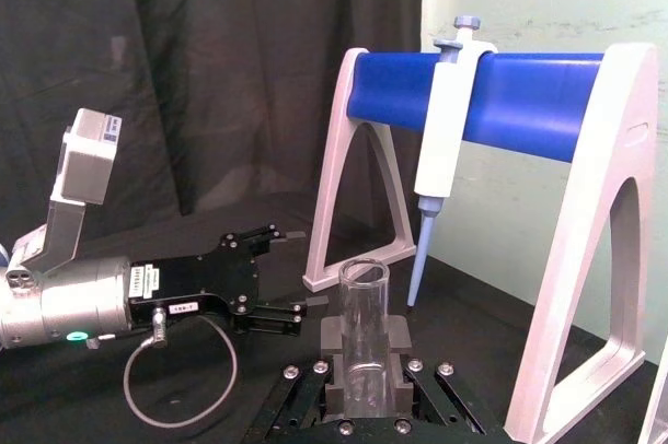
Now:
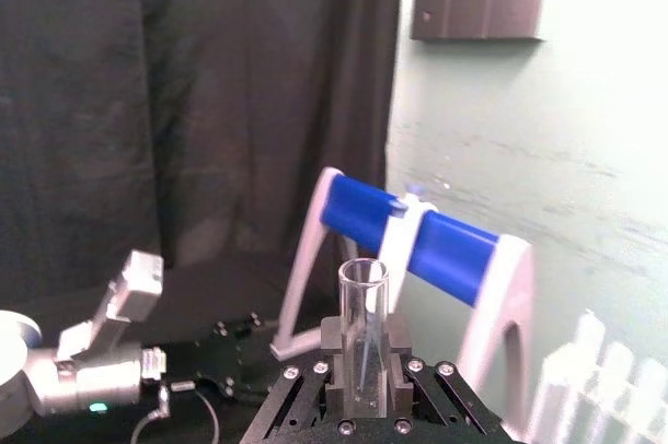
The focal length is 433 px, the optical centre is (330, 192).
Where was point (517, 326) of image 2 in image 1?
[636, 184]
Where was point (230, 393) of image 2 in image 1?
[243, 310]
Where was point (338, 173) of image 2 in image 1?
[363, 51]
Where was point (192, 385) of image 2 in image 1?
[194, 306]
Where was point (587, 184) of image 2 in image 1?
out of view
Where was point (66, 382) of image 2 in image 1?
[24, 301]
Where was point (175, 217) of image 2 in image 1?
[188, 155]
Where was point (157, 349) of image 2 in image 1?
[148, 265]
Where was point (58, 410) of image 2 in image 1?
[24, 339]
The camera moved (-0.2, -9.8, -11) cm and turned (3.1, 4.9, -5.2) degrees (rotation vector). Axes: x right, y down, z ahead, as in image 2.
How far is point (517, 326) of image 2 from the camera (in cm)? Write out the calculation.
Same point in image 1: (636, 184)
Lens distortion: small
With the camera's turn undone = (636, 184) rotated by (-3.1, -4.9, 5.2) degrees = (583, 232)
Disparity in y = 232 - 326 = -94 px
Pixels from centre = 232 - 192 = 40 px
Depth = (focal length * move down - pixels from centre * move ahead) / disparity = (433 * (-9.8) - 40 * (-11)) / (-94) = (-4243.4 - (-440)) / (-94) = -3803.4 / (-94) = 40.5 cm
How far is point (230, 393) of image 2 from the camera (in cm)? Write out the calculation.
Same point in image 1: (243, 310)
Lens distortion: small
With the camera's turn undone = (243, 310) rotated by (-3.1, -4.9, 5.2) degrees = (190, 328)
Disparity in y = 328 - 393 = -65 px
Pixels from centre = 328 - 192 = 136 px
Depth = (focal length * move down - pixels from centre * move ahead) / disparity = (433 * (-9.8) - 136 * (-11)) / (-65) = (-4243.4 - (-1496)) / (-65) = -2747.4 / (-65) = 42.3 cm
